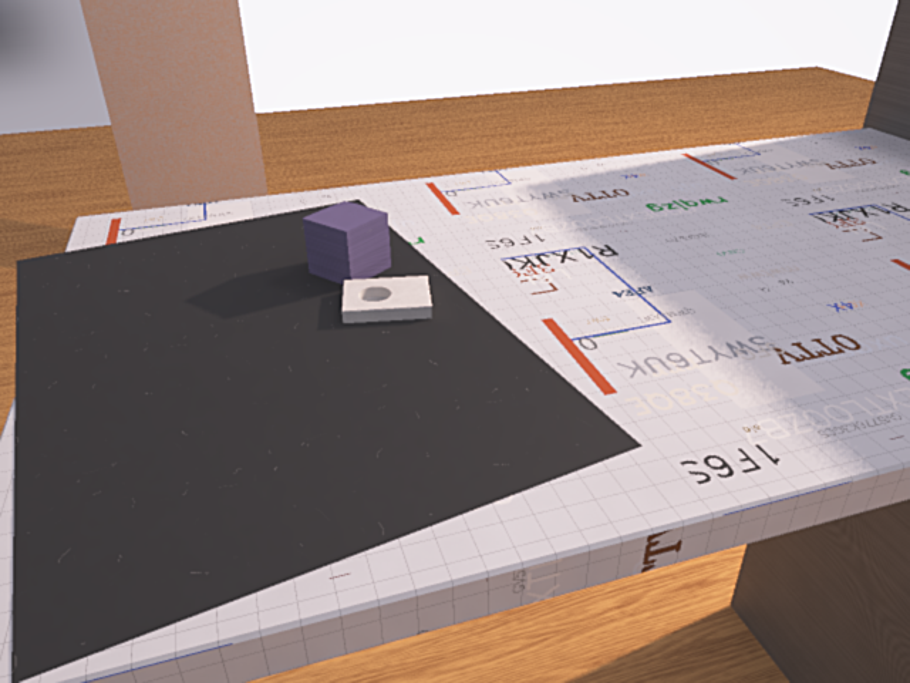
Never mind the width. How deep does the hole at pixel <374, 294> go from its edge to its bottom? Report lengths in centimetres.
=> 0.8 cm
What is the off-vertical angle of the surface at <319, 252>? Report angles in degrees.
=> 0°
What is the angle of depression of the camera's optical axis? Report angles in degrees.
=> 31°
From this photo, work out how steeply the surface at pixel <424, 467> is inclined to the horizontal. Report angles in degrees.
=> 0°
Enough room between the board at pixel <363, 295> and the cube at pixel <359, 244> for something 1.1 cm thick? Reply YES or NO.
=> NO
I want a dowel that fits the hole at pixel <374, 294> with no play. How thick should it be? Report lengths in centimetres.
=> 2.4 cm
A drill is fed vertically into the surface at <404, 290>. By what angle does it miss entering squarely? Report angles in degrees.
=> 0°
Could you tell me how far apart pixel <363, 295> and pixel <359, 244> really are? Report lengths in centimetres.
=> 4.1 cm
